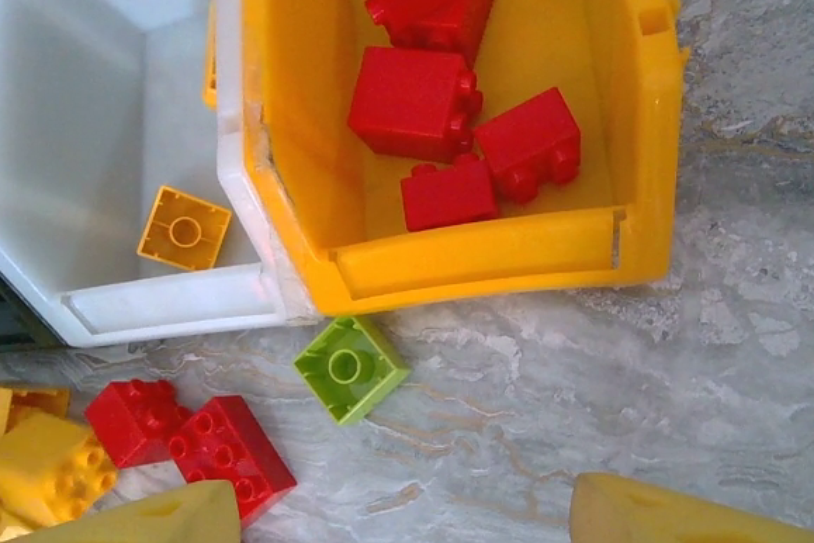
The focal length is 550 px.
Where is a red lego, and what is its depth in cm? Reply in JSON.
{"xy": [416, 99], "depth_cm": 20.0}
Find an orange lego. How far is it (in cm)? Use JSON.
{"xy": [186, 231], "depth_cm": 24.2}
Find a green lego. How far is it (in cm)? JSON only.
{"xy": [350, 366], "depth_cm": 21.6}
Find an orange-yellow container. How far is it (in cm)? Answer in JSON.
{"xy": [582, 27], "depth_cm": 21.8}
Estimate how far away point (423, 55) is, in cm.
20.1
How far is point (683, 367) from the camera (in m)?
0.191
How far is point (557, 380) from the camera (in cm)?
20.4
